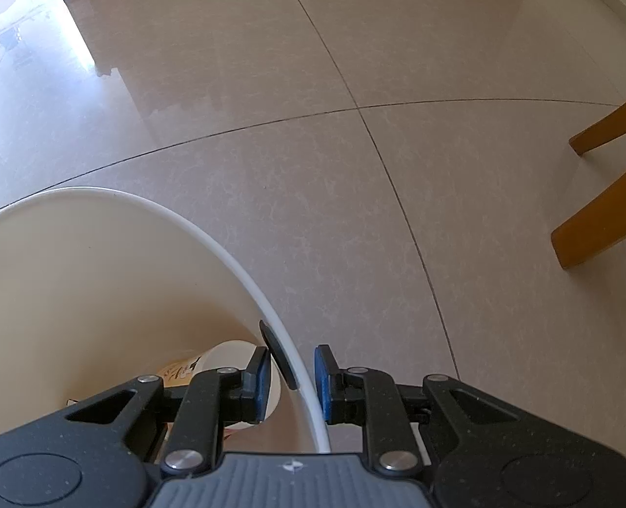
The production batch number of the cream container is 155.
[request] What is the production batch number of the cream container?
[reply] The production batch number of the cream container is 155.
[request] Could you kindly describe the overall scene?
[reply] The view looks down on a shiny beige tiled floor, with a cream bin holding some discarded items at the lower left. A dark gripper with blue-tipped jaws extends in from the bottom edge, with its jaws on either side of the bin's rim. Two wooden legs of a piece of furniture are visible at the right.
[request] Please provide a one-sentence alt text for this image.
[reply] A two-jaw gripper is positioned at the rim of a cream bin standing on a tiled floor.
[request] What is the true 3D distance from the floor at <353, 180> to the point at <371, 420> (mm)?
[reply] 413 mm
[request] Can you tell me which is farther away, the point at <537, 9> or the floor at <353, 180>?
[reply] The point at <537, 9>
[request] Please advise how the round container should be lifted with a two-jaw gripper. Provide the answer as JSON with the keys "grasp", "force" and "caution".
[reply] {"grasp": "Close one jaw on the inside and one on the outside of the rim.", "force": "Firm enough to prevent slipping, without deforming the wall.", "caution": "Lift slowly and keep it upright so that the contents do not spill."}
